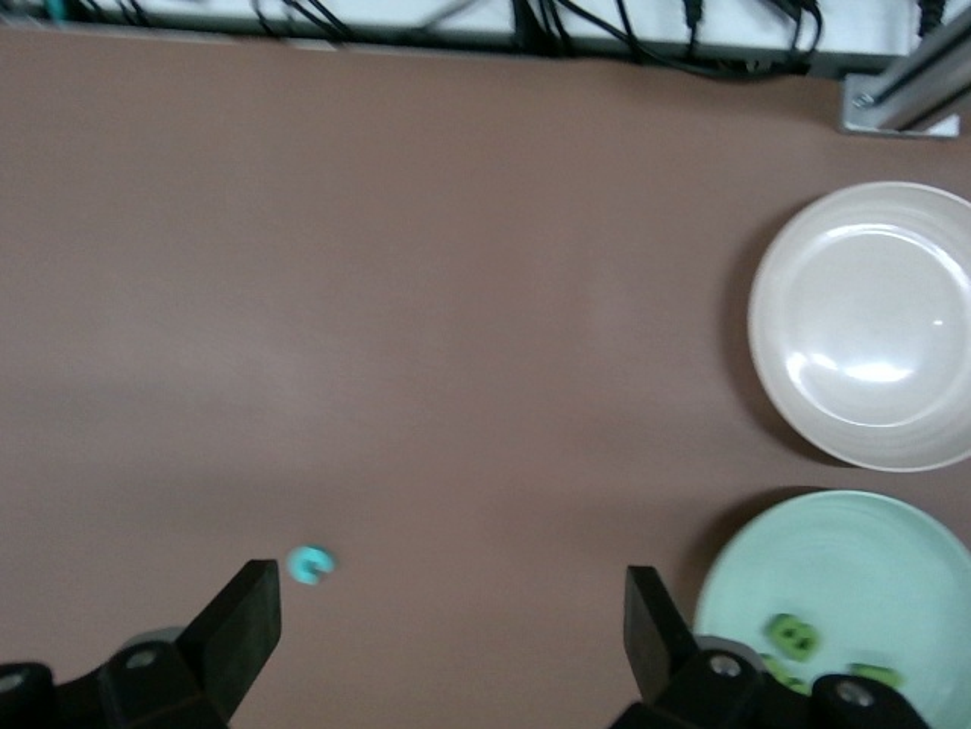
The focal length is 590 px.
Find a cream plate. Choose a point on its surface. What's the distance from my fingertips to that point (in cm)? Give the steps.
Where the fingertips would meet: pixel (453, 593), depth ≈ 16.4 cm
Cream plate: pixel (861, 292), depth ≈ 41.6 cm
Ahead = object depth − fingertip depth = 41.6 − 16.4 = 25.2 cm
Right of the fingertips ≈ 27.5 cm
Down from the fingertips ≈ -11.8 cm
Total distance = √(ahead² + right² + down²) = √(25.2² + 27.5² + (-11.8)²) = 39.1 cm
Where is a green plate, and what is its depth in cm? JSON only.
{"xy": [854, 562], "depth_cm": 40.7}
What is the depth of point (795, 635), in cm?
39.8
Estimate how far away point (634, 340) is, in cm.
42.0
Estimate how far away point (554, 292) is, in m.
0.42
